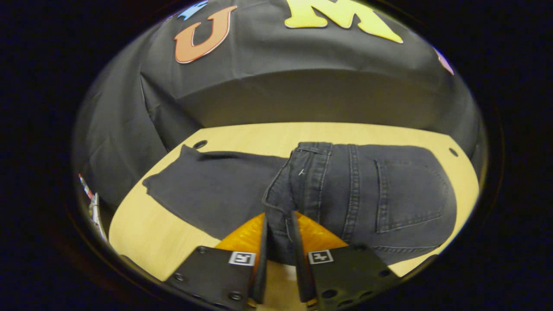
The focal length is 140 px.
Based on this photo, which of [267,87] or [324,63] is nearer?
[324,63]

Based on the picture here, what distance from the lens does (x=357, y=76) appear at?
25.2cm

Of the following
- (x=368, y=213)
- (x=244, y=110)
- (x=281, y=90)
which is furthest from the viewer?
(x=244, y=110)

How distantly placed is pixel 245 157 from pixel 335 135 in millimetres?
223

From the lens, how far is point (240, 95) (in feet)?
1.248

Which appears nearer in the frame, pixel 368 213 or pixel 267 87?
pixel 368 213

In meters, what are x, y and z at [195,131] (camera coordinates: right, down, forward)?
(-0.367, -0.138, 0.535)

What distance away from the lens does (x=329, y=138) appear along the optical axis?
318 mm

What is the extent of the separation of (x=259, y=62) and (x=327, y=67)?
0.587 feet

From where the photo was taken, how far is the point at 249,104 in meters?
0.406

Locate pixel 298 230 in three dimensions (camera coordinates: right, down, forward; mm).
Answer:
(18, 66, 99)

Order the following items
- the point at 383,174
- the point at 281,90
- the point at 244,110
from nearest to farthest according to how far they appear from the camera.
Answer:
the point at 383,174, the point at 281,90, the point at 244,110

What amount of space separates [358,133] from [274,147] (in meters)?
0.226

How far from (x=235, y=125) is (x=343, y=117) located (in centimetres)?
37.5

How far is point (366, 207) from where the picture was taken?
132 millimetres

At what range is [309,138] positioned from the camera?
0.332 meters

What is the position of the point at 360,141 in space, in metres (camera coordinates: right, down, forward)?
(0.193, -0.045, 0.279)

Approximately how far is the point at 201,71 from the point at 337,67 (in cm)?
40.6

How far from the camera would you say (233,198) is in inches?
8.02

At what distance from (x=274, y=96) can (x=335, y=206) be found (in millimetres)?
358

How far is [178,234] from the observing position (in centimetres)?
15.8

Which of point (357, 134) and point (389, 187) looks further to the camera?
point (357, 134)

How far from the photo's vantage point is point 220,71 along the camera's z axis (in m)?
0.315
